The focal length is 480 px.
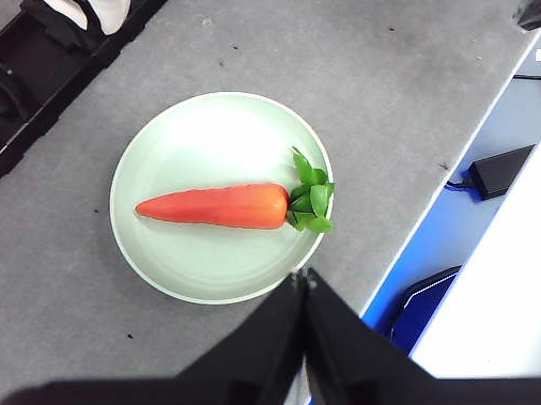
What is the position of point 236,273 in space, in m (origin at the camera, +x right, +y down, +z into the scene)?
(-0.030, 0.063, 0.438)

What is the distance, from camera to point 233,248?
0.45 meters

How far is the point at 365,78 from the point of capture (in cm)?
48.9

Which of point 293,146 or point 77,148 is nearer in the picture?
point 293,146

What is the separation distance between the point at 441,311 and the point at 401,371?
0.35 metres

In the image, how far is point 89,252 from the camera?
462 millimetres

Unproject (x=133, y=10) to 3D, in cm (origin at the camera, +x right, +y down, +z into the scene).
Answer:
(-14.4, -20.3, 51.7)

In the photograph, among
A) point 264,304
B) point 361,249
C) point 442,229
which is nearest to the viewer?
point 264,304

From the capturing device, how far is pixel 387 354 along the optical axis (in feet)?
0.28

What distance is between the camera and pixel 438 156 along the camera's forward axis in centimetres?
45.3

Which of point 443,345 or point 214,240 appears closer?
point 443,345

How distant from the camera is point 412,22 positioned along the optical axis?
504mm

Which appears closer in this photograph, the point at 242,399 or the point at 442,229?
the point at 242,399

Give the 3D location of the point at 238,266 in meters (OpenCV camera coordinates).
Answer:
(-0.028, 0.057, 0.439)

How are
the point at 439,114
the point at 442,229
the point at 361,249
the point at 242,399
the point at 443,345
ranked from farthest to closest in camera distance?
the point at 442,229
the point at 439,114
the point at 361,249
the point at 443,345
the point at 242,399

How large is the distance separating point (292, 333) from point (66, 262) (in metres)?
0.41

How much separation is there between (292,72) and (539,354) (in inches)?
13.50

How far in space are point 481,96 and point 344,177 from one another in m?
0.16

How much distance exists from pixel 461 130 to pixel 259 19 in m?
0.24

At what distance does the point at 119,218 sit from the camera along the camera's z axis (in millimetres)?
447

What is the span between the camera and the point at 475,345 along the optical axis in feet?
1.28

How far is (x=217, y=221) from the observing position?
0.44 m

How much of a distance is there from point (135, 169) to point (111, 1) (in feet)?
0.52
